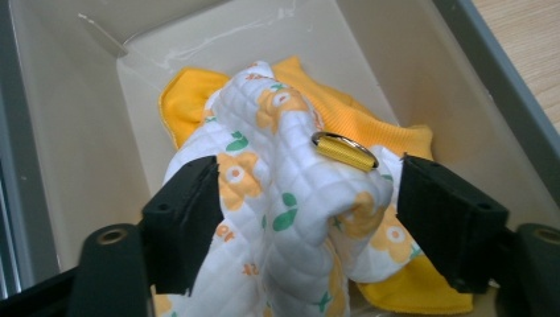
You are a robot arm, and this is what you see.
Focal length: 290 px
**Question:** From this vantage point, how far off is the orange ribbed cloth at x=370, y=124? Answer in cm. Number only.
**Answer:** 14.1

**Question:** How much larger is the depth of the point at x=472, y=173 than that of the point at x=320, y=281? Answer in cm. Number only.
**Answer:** 4.3

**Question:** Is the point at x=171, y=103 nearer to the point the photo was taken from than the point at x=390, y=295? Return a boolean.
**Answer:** False

